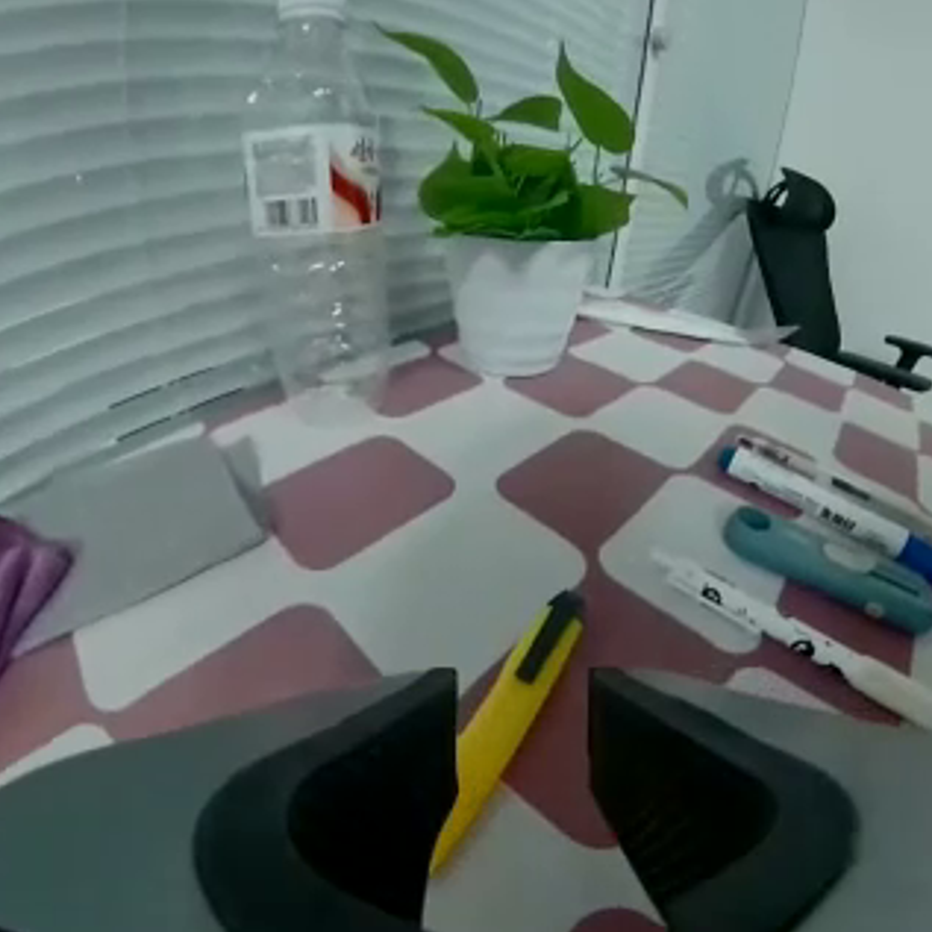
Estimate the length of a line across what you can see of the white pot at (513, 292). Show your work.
Actual span ≈ 8.1 cm
Opposite edges: (454, 304), (574, 310)
Apparent span = √((574 − 454)² + (310 − 304)²) = 120 px
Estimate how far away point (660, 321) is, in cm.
43.2
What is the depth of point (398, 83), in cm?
26.8
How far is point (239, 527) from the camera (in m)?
0.167
